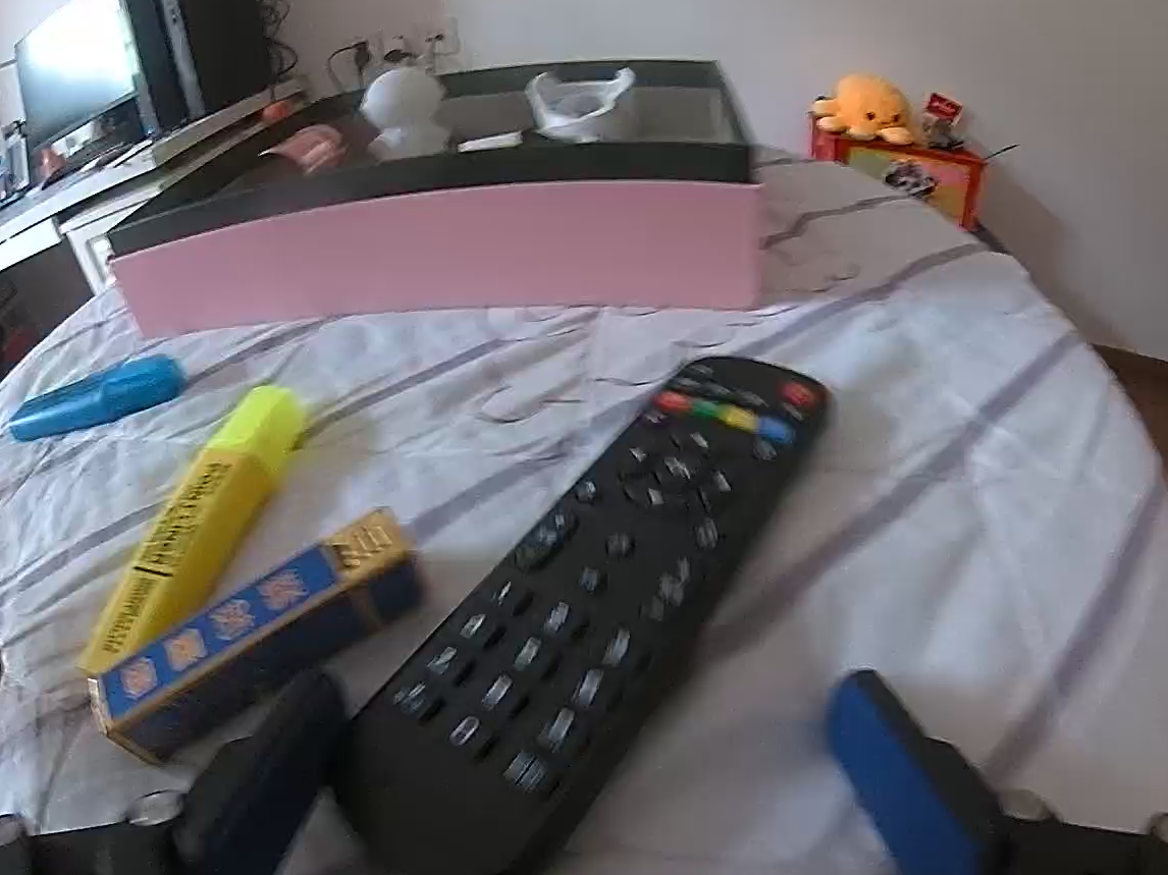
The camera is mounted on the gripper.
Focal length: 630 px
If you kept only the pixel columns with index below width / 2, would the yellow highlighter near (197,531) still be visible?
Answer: yes
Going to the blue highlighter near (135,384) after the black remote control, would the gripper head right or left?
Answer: left
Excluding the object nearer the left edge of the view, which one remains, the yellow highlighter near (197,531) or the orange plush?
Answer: the orange plush
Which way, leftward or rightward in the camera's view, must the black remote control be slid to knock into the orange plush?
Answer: rightward
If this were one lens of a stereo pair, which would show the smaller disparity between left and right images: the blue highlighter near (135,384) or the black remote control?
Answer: the blue highlighter
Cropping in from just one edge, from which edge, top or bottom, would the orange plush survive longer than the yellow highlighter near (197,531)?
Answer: bottom
